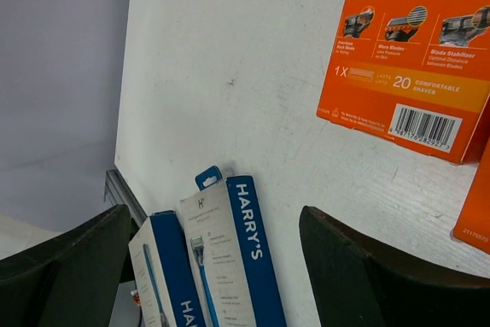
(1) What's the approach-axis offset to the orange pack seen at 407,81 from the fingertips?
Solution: Something like 72 millimeters.
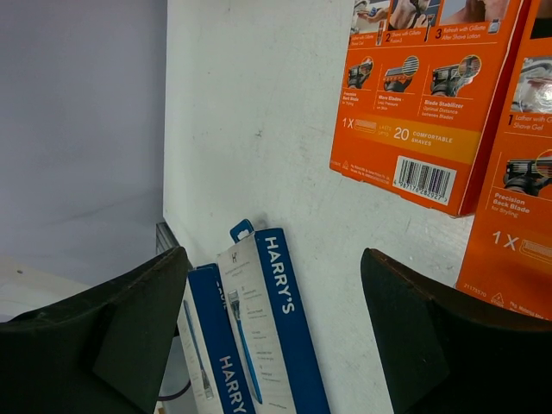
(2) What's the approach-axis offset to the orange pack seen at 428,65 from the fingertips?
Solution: Something like 81 millimeters.
